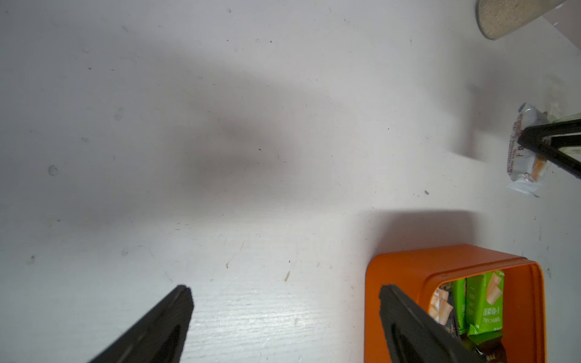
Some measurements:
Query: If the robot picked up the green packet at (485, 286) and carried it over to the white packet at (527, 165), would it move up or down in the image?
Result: up
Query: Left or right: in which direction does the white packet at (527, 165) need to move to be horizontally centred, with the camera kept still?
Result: left
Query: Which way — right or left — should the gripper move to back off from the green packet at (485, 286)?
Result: left
